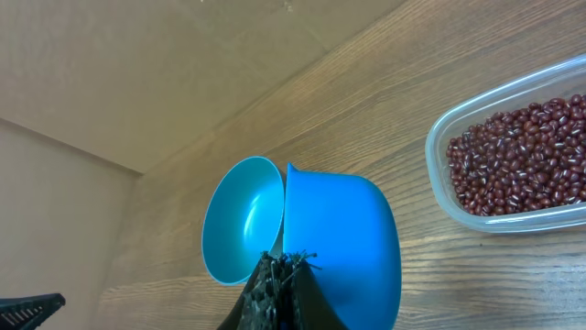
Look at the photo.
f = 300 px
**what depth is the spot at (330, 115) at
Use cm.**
48.9

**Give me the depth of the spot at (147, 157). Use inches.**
36.4

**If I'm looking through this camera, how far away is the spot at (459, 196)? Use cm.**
25.9

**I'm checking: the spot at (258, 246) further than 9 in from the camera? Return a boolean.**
True

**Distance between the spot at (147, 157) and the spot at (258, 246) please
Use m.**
0.646

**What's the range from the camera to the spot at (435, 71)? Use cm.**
38.4

